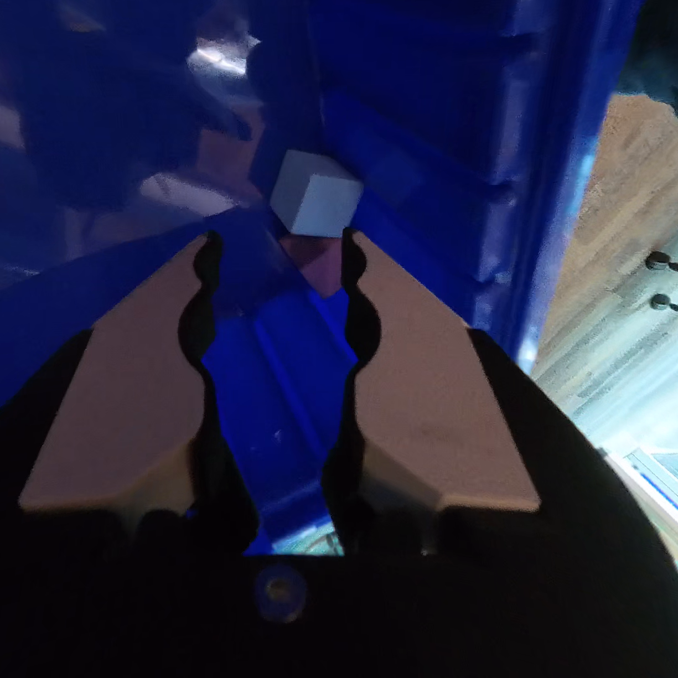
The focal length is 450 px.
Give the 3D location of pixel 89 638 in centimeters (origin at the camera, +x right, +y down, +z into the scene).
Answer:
(-2.6, 3.0, 4.7)

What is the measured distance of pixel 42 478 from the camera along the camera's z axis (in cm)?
6.2

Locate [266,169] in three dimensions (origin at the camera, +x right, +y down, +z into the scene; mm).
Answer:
(-31, -71, 171)

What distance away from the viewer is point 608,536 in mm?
67

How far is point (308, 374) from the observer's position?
0.197 metres

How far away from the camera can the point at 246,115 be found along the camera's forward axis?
0.152 m

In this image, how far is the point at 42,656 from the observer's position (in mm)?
45

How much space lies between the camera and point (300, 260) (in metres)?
0.188

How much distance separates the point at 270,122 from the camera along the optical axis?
15.8cm

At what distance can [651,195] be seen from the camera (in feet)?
4.783

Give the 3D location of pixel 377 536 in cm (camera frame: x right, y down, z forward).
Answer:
(0.4, 2.4, 6.2)

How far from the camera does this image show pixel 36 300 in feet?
0.533
